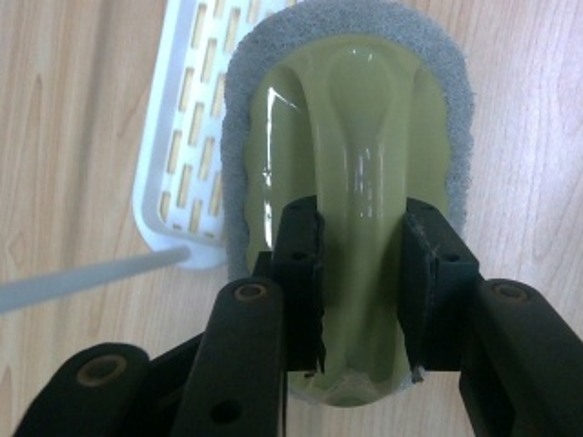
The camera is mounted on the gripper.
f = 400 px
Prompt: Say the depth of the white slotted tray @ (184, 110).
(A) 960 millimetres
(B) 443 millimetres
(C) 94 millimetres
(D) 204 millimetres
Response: D

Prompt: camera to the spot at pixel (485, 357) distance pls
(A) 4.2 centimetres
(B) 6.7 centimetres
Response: B

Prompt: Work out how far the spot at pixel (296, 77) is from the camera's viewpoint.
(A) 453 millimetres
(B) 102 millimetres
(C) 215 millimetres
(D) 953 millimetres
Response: B

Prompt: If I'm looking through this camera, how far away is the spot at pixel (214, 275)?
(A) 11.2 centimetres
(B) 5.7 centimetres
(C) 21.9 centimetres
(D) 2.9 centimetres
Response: C

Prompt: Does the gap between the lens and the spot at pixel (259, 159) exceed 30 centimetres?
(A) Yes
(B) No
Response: B

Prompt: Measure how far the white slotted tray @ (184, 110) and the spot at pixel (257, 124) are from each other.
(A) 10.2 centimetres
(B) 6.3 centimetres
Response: A

